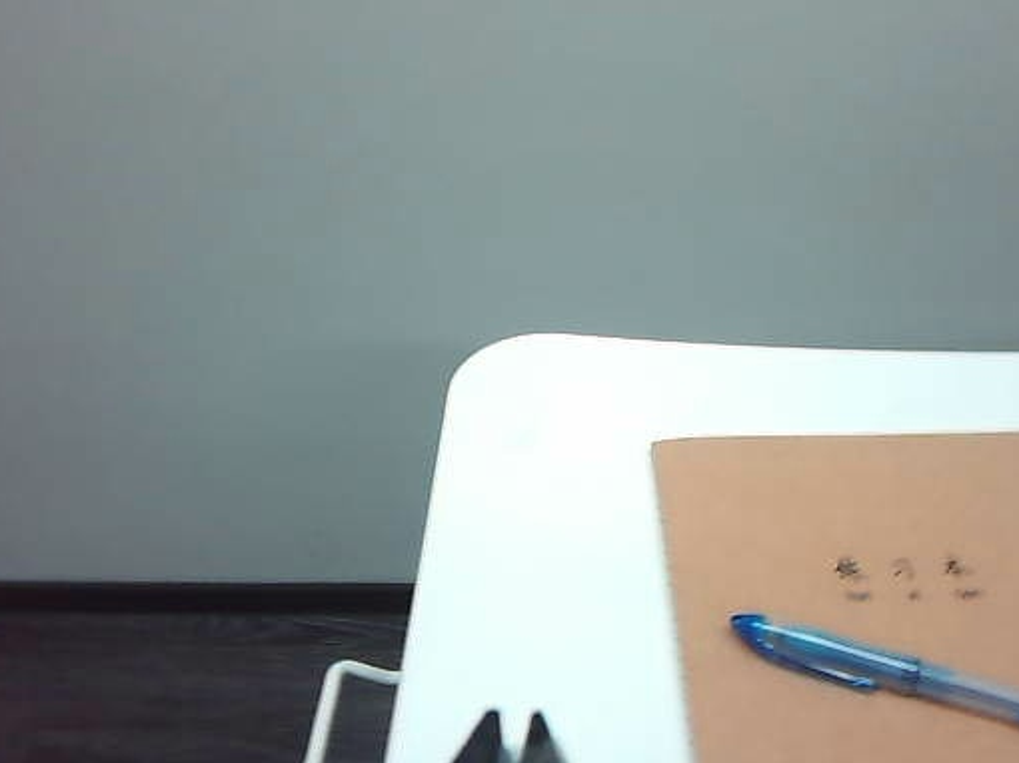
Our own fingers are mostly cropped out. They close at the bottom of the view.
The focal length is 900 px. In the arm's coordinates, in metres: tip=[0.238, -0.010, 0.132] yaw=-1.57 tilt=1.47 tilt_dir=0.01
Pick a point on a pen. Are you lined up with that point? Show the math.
Pen: at (952, 688)
Spot straight below the gripper: below the picture
Error right in the picture ~ 0.124 m
Error up in the picture ~ 0.145 m
Picture right, in the arm's axes = (cos(yaw), sin(yaw)) = (cos(-1.57), sin(-1.57)) = (0.001, -1.000)
Picture up, in the arm's axes = (-sin(yaw), cos(yaw)) = (1.000, 0.001)
Move = error right * picture right + error up * picture up = 0.124 * (0.001, -1.000) + 0.145 * (1.000, 0.001) = (0.145, -0.124) m
Target = tip + move = (0.238, -0.010) + (0.145, -0.124) = (0.383, -0.134) m
Distance to move = sqrt(0.145**2 + (-0.124)**2) = 0.191 m
Lined up (within 0.02 m)? 0.191 >= 0.02, so no
